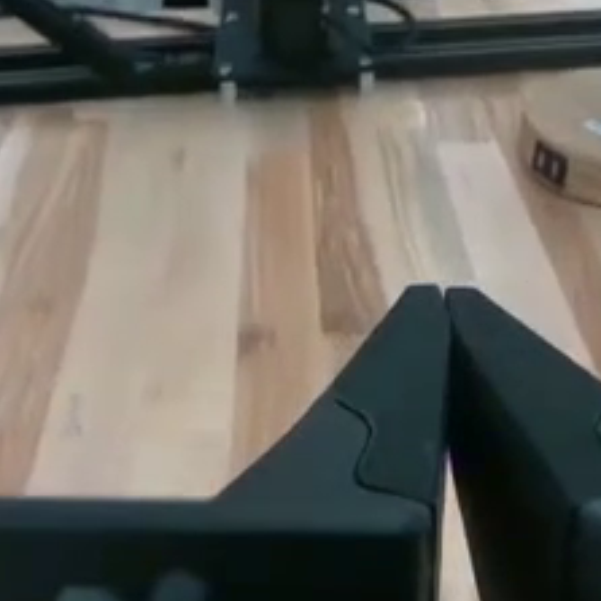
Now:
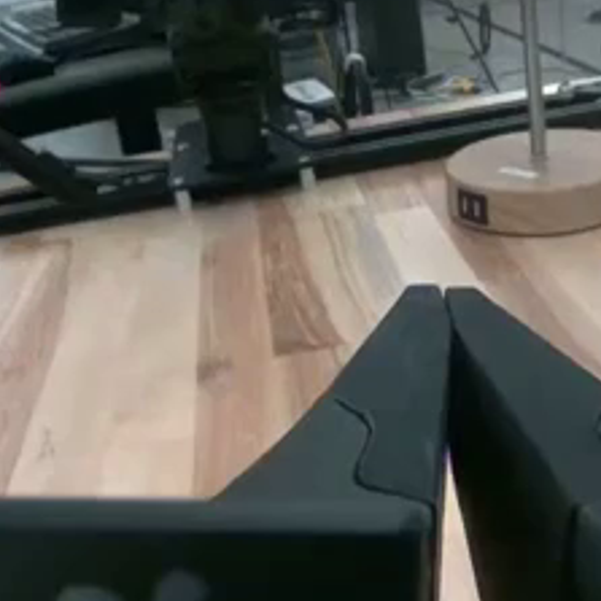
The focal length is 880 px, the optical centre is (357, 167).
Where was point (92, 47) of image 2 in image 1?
out of view
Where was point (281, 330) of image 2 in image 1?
[329, 291]
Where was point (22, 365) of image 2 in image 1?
[50, 295]
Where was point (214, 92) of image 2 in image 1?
out of view
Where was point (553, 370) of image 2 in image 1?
on the gripper
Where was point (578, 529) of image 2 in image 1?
on the gripper
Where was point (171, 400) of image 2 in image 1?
[208, 375]
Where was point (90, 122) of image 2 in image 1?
out of view
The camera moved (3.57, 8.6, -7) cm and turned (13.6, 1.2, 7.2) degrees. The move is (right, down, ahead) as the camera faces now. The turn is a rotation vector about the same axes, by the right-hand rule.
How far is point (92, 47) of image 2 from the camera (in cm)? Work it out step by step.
Match in image 1: out of view, so can't triangulate
Estimated depth ≈ 110.2 cm
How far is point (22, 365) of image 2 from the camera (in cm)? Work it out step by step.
Match in image 1: (50, 295)
Lens distortion: small
With the camera's turn undone = (50, 295) rotated by (-13.6, -1.2, -7.2) degrees = (40, 565)
Shift in y = 565 − 365 = 200 px
Pixels from centre = 565 − 167 = 398 px
Depth = (focal length × move down − pixels from centre × move ahead) / shift = (880 × 8.6 − 398 × (-7)) / 200 = (7568 − (-2786)) / 200 = 10354 / 200 = 51.8 cm
